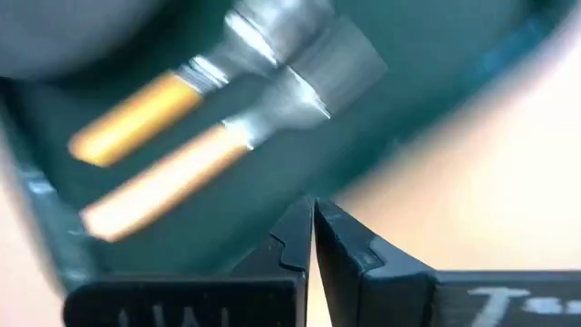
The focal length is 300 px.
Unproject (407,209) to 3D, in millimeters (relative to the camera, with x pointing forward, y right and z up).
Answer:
(172, 67, -26)

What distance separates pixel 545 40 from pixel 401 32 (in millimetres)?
76

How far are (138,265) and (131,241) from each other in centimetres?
1.7

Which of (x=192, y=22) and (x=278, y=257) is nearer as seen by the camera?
(x=278, y=257)

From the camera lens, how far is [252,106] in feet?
0.662

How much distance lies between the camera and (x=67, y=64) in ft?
0.793

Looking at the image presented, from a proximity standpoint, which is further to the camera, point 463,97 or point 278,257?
point 463,97

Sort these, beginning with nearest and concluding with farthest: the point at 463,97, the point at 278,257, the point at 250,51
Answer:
the point at 278,257
the point at 463,97
the point at 250,51

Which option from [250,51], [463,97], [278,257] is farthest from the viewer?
[250,51]

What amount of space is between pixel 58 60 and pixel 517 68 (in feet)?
1.072

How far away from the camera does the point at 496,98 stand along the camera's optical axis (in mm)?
167

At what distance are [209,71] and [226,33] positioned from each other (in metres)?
0.030

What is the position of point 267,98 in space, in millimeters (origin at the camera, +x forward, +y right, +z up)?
(200, -15, 43)

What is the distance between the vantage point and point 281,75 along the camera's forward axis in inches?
7.87

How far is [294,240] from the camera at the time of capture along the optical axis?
73 millimetres

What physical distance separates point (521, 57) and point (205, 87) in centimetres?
19.5

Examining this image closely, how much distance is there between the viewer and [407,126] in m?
0.176

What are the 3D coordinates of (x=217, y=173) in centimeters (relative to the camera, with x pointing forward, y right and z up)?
(20.0, -4.9, -0.7)

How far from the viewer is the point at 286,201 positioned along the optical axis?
187 mm

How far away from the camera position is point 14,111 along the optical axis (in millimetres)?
237

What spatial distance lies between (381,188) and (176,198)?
0.135 m

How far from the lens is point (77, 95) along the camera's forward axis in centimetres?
24.2

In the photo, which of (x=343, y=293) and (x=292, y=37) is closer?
(x=343, y=293)
